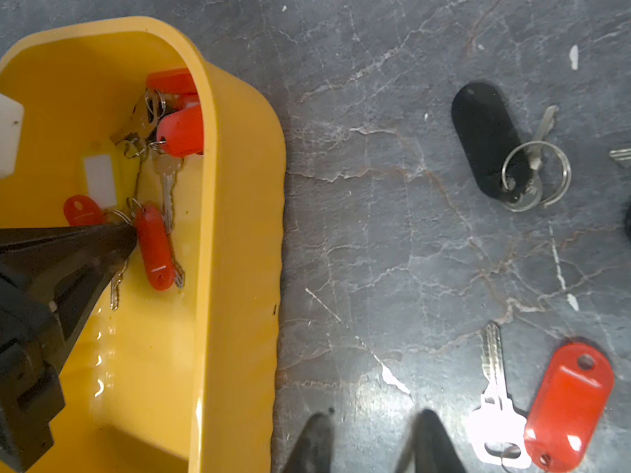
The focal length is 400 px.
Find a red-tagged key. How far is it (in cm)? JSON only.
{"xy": [574, 393], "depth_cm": 15.5}
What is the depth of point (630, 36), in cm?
15.3
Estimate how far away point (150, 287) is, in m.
0.246
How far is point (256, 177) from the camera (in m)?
0.175
